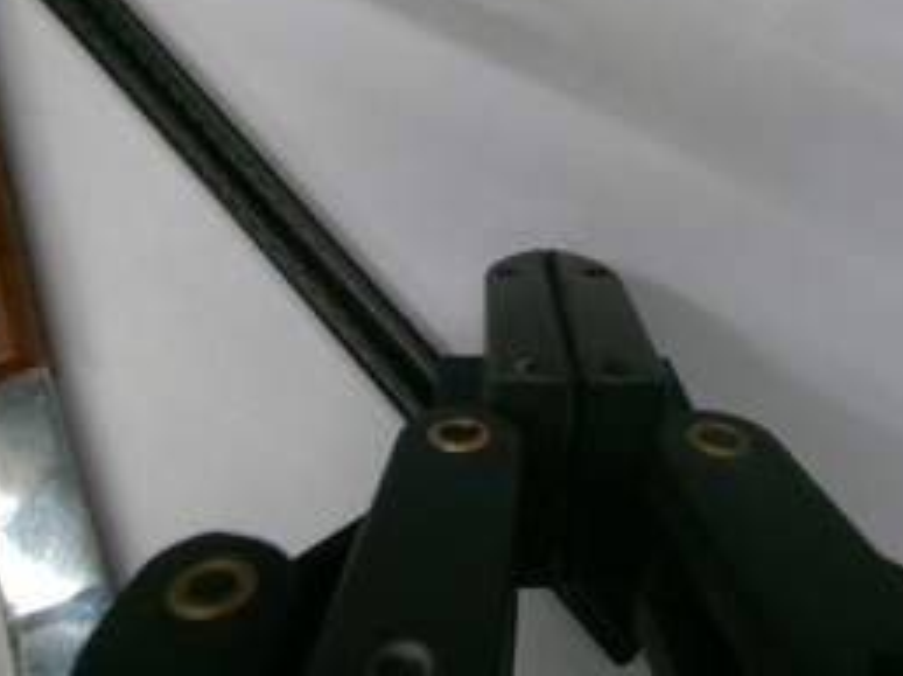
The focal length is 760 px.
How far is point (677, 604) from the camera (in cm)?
6.7
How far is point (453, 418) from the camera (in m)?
0.072
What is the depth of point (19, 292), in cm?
11.3
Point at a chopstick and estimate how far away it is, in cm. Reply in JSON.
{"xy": [351, 306], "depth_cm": 11.6}
